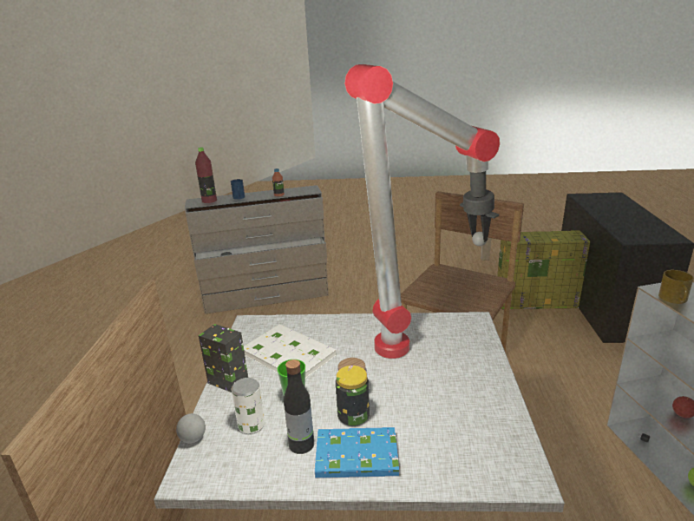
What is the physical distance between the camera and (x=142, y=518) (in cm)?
157.6

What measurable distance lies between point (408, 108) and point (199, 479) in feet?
3.151

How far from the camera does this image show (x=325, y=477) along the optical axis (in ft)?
3.604

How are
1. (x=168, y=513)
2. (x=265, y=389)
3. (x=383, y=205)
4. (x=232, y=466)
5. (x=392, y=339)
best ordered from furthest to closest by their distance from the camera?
(x=168, y=513) → (x=392, y=339) → (x=265, y=389) → (x=383, y=205) → (x=232, y=466)

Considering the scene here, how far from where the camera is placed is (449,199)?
2.461 m

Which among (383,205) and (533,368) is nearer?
(383,205)

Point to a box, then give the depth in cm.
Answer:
(223, 356), 131.7 cm

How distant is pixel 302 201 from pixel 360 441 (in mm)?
1964

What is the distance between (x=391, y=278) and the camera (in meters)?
1.374

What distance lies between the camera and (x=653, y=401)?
1.992m

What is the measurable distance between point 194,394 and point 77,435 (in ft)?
4.196

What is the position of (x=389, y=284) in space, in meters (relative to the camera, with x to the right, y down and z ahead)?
(0.117, 0.065, 1.381)

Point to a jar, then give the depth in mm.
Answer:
[352, 395], 1189 mm

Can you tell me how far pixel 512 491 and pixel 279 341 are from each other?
0.767 m

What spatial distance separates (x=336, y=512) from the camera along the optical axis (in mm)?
1870

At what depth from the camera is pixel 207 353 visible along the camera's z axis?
4.421 ft

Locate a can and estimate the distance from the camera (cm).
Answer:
[248, 405], 118.6 cm

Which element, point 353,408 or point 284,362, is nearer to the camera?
point 353,408

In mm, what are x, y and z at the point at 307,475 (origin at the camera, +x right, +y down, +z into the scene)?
(-86, 467, 1108)

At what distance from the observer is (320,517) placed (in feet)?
6.091

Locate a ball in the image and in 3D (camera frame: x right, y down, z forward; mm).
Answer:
(191, 428), at (-360, 388, 1175)
